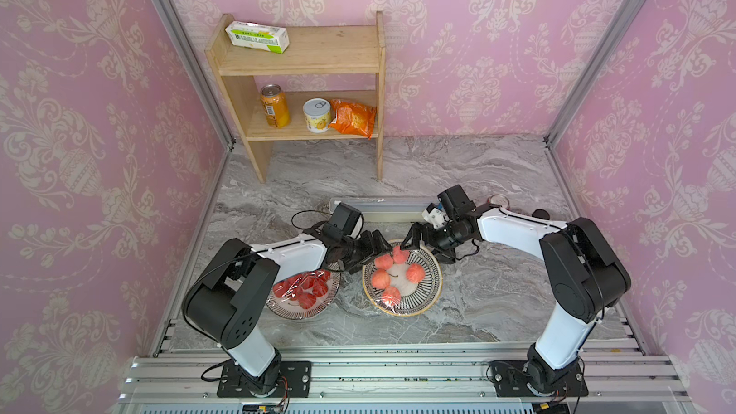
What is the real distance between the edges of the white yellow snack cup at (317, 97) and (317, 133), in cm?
9.9
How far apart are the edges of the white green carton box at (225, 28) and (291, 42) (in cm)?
16.0
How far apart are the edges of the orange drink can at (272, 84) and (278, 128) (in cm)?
11.9
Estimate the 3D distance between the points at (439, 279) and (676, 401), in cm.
54.9
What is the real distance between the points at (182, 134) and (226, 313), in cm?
70.1
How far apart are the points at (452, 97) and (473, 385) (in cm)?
81.2
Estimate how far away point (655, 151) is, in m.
0.823
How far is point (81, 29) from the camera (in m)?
0.648
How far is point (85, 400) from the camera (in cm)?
65.6
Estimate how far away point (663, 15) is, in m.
0.793
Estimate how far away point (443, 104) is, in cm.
114.1
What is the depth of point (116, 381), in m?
0.739
